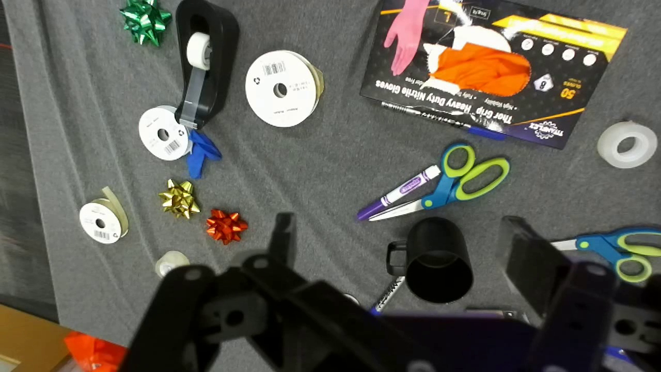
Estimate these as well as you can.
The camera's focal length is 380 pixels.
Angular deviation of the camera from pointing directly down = 27°
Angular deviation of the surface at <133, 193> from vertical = 90°
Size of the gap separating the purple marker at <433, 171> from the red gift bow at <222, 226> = 201 millimetres
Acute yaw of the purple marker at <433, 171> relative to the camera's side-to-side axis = 40°
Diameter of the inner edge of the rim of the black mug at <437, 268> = 79 millimetres
